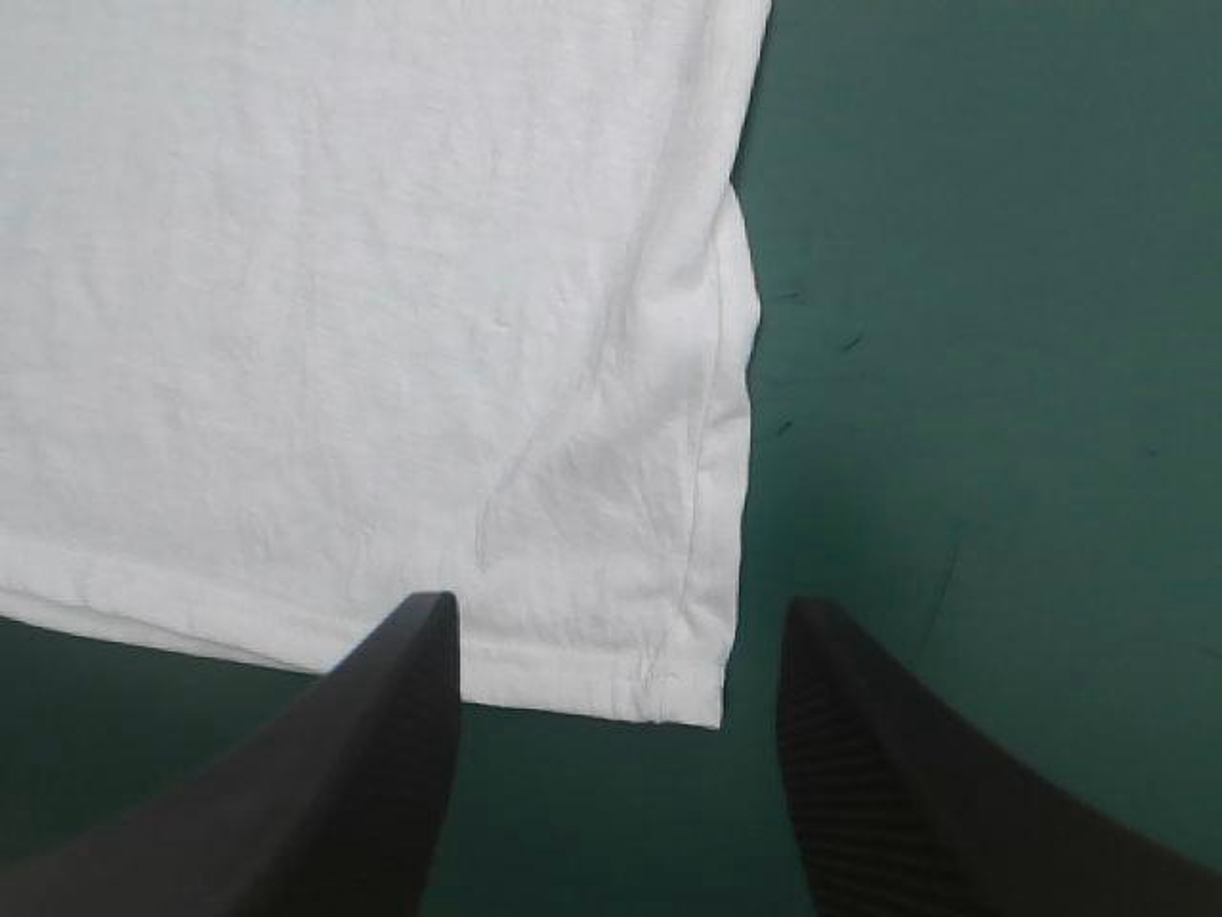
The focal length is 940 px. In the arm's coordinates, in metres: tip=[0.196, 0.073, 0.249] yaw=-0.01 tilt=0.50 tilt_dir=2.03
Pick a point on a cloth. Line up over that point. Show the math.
Cloth: pixel (379, 310)
Where the gripper would land: (740, 564)
Error right in the image ≈ -0.119 m
Error up in the image ≈ 0.079 m
Image right, in the arm's axes = (cos(yaw), sin(yaw)) = (cos(-0.01), sin(-0.01)) = (1.000, -0.010)
Image up, in the arm's axes = (-sin(yaw), cos(yaw)) = (0.010, 1.000)
Move = error right × image right + error up × image up = -0.119 × (1.000, -0.010) + 0.079 × (0.010, 1.000) = (-0.118, 0.080) m
New position = tip + move = (0.196, 0.073) + (-0.118, 0.080) = (0.078, 0.153) m
Distance to move = √((-0.118)² + 0.080²) = 0.143 m
Already lined up (within 0.02 m)? 0.143 ≥ 0.02, so no
